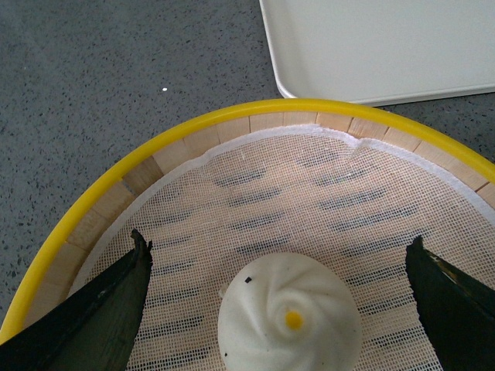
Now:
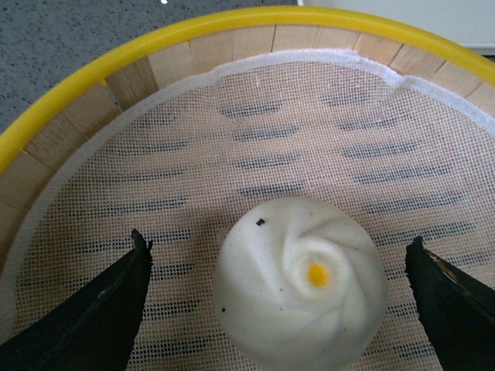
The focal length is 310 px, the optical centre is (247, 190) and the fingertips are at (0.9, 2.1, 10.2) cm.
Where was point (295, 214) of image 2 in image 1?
[275, 270]
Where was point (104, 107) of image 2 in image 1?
[123, 196]
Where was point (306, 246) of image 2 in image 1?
[283, 297]
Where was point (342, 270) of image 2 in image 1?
[313, 314]
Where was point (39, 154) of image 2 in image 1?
[76, 241]
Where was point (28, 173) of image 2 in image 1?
[69, 257]
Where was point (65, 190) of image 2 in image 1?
[97, 265]
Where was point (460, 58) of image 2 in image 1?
[399, 124]
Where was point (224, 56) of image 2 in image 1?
[213, 142]
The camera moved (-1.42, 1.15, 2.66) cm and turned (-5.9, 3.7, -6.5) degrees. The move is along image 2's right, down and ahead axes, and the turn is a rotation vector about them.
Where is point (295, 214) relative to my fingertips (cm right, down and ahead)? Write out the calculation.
Match in image 1: (275, 270)
Lens distortion: small
Without the rotation = (275, 270) rotated by (5.9, -3.7, 6.5) degrees = (247, 238)
Parallax in x = 247 - 295 = -48 px
Pixels from centre = 247 - 247 = 0 px
Depth = (focal length * move right - pixels from centre * move ahead) / parallax = (310 * (-1.42) - 0 * 2.66) / (-48) = (-440.2 - 0) / (-48) = -440.2 / (-48) = 9.2 cm
Right of the camera = (x - centre x) * depth / focal length = (295 - 247) * 9.2 / 310 = 1.4 cm
Down from the camera = (y - centre y) * depth / focal length = (214 - 190) * 9.2 / 310 = 0.7 cm
Offset = (right, down, depth) - fingertips = (1.4, 0.7, 9.2) - (0.9, 2.1, 10.2) = (0.5, -1.4, -1.0) cm
Between the fingers? maybe
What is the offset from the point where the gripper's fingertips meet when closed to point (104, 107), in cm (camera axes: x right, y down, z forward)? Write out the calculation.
Match in image 1: (123, 196)
Lens distortion: small
Without the rotation = (123, 196) rotated by (5.9, -3.7, 6.5) degrees = (100, 148)
Parallax in y = 148 - 107 = 41 px
Pixels from centre = 148 - 190 = -42 px
Depth = (focal length * move down - pixels from centre * move ahead) / parallax = (310 * 1.15 - (-42) * 2.66) / 41 = (356.5 - (-111.72)) / 41 = 468.22 / 41 = 11.4 cm
Right of the camera = (x - centre x) * depth / focal length = (104 - 247) * 11.4 / 310 = -5.3 cm
Down from the camera = (y - centre y) * depth / focal length = (107 - 190) * 11.4 / 310 = -3.1 cm
Offset = (right, down, depth) - fingertips = (-5.3, -3.1, 11.4) - (0.9, 2.1, 10.2) = (-6.2, -5.2, 1.2) cm
Between the fingers? no
